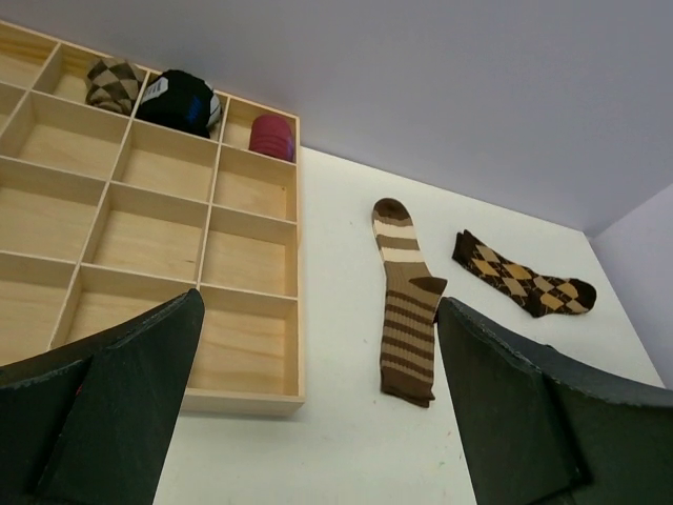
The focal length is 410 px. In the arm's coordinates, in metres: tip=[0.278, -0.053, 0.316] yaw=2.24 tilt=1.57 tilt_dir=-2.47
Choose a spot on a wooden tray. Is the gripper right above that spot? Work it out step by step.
Wooden tray: pixel (127, 213)
Where the gripper would land: (188, 471)
Offset right in the picture ≈ -0.133 m
Offset up in the picture ≈ 0.259 m
Picture right, in the arm's axes = (cos(yaw), sin(yaw)) = (cos(2.24), sin(2.24)) = (-0.620, 0.784)
Picture up, in the arm's axes = (-sin(yaw), cos(yaw)) = (-0.784, -0.620)
Move = offset right · picture right + offset up · picture up = -0.133 · (-0.620, 0.784) + 0.259 · (-0.784, -0.620) = (-0.121, -0.265) m
Target = tip + move = (0.278, -0.053) + (-0.121, -0.265) = (0.157, -0.318) m
Distance to move = √((-0.121)² + (-0.265)²) = 0.291 m
Lined up (within 0.02 m)? 0.291 ≥ 0.02, so no
